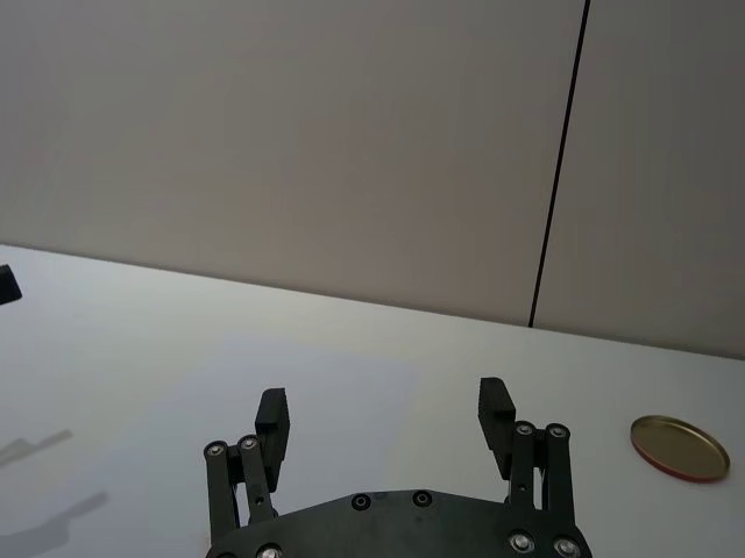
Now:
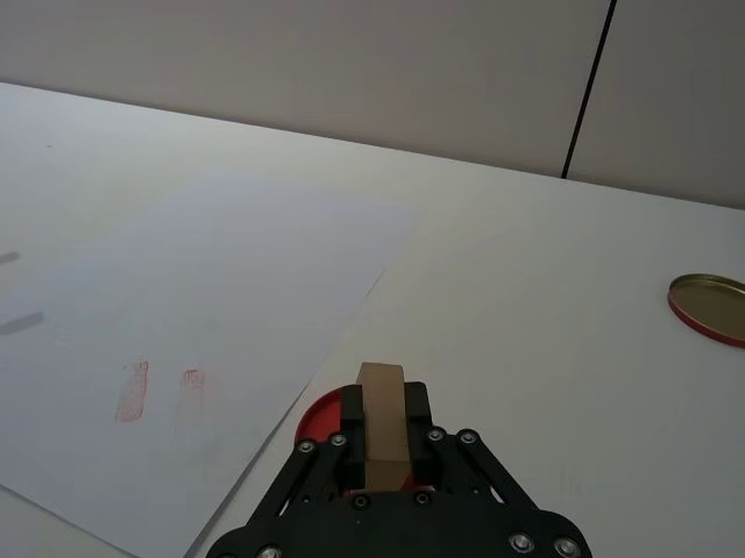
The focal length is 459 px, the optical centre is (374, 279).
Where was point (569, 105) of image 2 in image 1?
[526, 268]
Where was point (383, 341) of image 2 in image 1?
hidden
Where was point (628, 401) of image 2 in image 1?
[614, 543]
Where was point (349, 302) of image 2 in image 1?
[367, 463]
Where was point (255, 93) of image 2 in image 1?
[256, 258]
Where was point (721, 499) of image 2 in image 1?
out of view
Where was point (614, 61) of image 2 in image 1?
[557, 236]
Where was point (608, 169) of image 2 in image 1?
[564, 317]
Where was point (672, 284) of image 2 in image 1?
[632, 425]
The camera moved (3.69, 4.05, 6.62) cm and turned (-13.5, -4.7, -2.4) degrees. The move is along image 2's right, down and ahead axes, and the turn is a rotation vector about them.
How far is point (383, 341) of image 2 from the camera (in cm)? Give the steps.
Match in image 1: hidden, so can't triangulate
Depth by eye ≈ 28.1 cm
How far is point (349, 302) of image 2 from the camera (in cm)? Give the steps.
Match in image 1: (367, 463)
Lens distortion: small
Corrected for the turn = (367, 463) rotated by (13.5, 4.7, 2.4) degrees = (399, 347)
Disparity in x = 399 − 349 = 50 px
Pixels from centre = 399 − 374 = 25 px
Depth = (focal length × move right − pixels from centre × move ahead) ÷ disparity = (459 × 3.69 − 25 × 6.62) ÷ 50 = (1693.71 − 165.5) ÷ 50 = 1528.21 ÷ 50 = 30.6 cm
